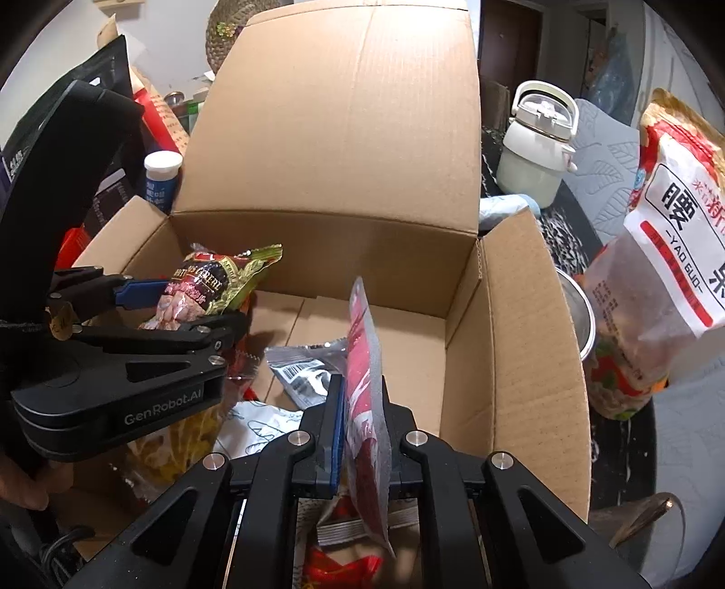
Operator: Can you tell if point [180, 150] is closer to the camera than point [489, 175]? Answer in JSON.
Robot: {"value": true}
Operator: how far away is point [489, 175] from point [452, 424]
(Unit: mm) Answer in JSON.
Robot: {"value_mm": 412}
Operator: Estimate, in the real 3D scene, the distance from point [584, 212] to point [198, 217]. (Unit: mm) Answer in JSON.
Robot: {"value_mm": 554}
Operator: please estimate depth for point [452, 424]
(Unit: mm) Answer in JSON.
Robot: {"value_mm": 143}
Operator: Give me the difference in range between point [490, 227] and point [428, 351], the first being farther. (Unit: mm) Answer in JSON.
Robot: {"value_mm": 76}
